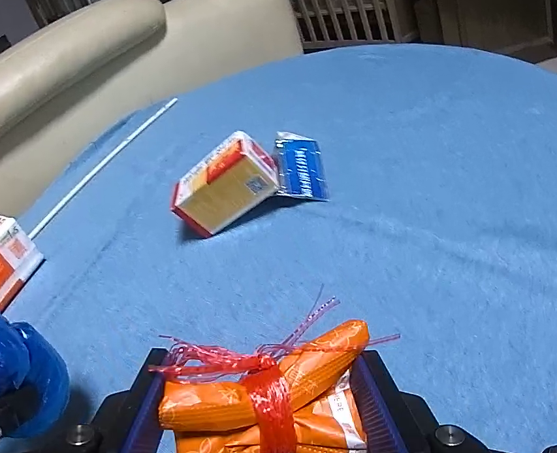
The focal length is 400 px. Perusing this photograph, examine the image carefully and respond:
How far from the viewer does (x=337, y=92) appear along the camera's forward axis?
0.53m

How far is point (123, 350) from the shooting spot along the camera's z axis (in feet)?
0.92

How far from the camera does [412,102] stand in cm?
44.5

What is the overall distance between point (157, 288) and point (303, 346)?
235 mm

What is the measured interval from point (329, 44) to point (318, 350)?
2369 millimetres

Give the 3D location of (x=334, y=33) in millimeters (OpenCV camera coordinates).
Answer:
(326, -1111, 2105)

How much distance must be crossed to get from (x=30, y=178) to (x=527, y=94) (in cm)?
77.1

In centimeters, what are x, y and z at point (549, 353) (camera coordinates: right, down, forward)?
(15.4, 6.8, 18.0)

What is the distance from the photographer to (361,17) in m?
1.92

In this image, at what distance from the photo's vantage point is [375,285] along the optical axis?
259mm

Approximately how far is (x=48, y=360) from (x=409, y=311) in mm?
213

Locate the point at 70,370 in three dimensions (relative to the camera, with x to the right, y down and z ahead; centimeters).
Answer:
(-16.8, 11.5, 27.8)

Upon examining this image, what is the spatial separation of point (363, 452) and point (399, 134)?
0.35 meters

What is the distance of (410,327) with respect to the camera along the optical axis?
22.7 centimetres

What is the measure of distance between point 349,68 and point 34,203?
55.9cm

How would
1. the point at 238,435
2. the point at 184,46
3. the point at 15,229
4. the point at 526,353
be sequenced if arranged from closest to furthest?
the point at 238,435 → the point at 526,353 → the point at 15,229 → the point at 184,46

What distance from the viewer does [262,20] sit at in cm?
86.9

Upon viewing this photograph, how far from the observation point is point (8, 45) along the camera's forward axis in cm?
321.8

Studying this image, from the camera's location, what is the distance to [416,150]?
36.6 cm

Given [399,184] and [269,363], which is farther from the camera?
[399,184]

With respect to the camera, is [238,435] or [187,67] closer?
[238,435]

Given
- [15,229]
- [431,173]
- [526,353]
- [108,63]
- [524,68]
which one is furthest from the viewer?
[108,63]

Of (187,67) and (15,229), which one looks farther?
(187,67)
